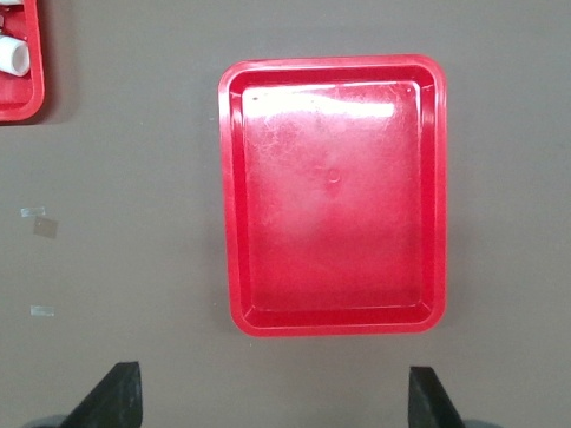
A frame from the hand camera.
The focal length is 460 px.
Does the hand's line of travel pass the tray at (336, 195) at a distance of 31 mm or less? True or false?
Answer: false
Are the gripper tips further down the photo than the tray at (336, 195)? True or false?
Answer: true
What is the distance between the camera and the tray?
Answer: 567 mm
